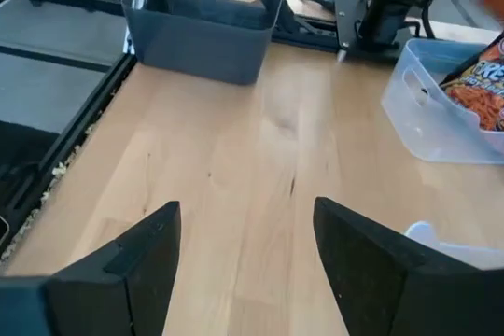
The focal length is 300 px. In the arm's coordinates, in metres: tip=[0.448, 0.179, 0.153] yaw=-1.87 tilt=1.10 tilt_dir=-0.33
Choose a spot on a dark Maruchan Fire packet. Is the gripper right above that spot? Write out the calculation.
Dark Maruchan Fire packet: pixel (478, 85)
Spot straight below the gripper: (215, 334)
Gap right in the picture: about 0.312 m
Gap up in the picture: about 0.257 m
Picture right, in the arm's axes = (cos(yaw), sin(yaw)) = (cos(-1.87), sin(-1.87)) = (-0.295, -0.956)
Picture up, in the arm's axes = (-sin(yaw), cos(yaw)) = (0.956, -0.295)
Move = gap right * picture right + gap up * picture up = 0.312 * (-0.295, -0.956) + 0.257 * (0.956, -0.295) = (0.154, -0.374) m
Goal = tip + move = (0.448, 0.179) + (0.154, -0.374) = (0.602, -0.195) m
Length of the move = sqrt(0.154^2 + (-0.374)^2) = 0.404 m
Lined up (within 0.02 m)? 0.404 >= 0.02, so no
